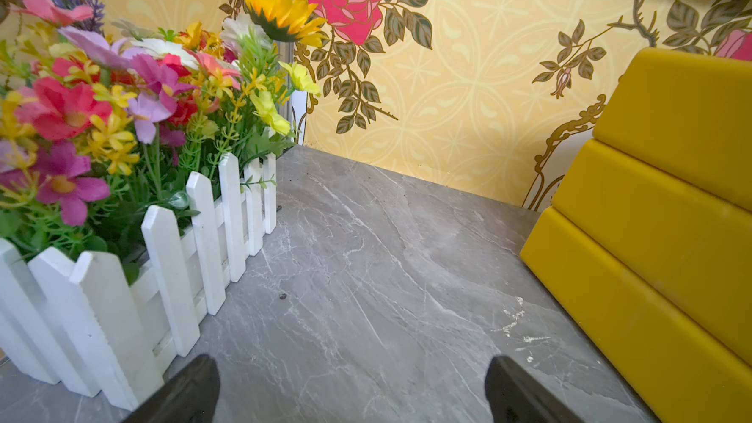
What is the two-direction offset between the gripper axis and the yellow plastic drawer at 674,118?
Answer:
Translate 0.245 metres to the right and 0.050 metres up.
Q: how far are the fingertips from the flower box at 93,333?
Answer:
It's 0.129 metres.
